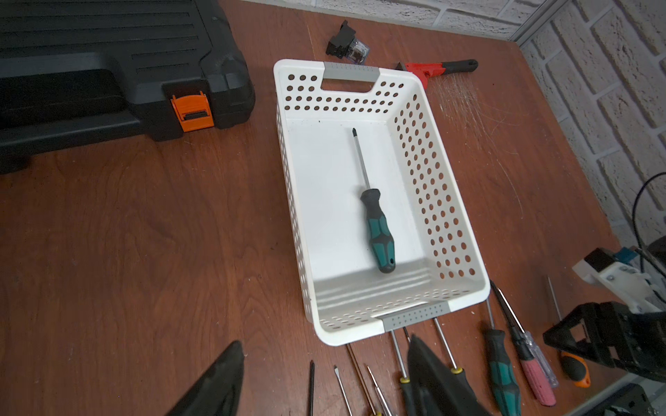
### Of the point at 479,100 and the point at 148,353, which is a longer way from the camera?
The point at 479,100

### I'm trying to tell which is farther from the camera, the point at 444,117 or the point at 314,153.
The point at 444,117

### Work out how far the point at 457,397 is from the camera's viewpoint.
0.064 m

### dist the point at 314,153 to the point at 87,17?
0.266 m

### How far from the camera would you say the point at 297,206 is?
0.231 m

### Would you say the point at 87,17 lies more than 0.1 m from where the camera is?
Yes

